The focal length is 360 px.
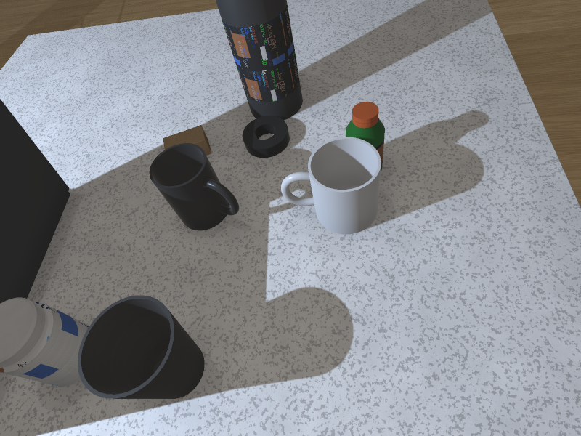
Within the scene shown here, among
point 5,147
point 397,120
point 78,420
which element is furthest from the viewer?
point 397,120

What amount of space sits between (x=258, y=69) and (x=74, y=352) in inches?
15.95

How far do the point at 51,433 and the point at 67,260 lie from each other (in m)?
0.211

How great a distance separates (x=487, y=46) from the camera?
1.952ft

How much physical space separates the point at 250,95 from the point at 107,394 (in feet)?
1.397

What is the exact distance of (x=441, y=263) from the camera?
40.6cm

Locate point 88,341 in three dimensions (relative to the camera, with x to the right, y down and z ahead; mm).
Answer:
(-174, 106, 313)

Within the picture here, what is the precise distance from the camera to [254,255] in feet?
1.477

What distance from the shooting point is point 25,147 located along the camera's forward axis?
1.509 ft

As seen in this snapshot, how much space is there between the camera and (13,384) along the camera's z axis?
0.409 metres

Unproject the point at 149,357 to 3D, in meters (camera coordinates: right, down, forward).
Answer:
(-0.149, 0.148, 0.384)

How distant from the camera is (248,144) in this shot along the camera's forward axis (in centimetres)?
53.2

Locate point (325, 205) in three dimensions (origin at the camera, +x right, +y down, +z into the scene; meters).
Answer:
(0.040, -0.014, 0.408)

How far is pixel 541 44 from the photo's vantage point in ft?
5.942

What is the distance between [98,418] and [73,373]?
0.171 feet

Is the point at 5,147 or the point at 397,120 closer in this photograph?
the point at 5,147

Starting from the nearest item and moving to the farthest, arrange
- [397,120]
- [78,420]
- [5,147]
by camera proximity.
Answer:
1. [78,420]
2. [5,147]
3. [397,120]

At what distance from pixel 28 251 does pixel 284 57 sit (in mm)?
423

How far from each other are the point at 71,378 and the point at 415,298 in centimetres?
37.4

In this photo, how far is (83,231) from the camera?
20.34 inches

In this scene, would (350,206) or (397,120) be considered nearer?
(350,206)

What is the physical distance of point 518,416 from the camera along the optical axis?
319 mm
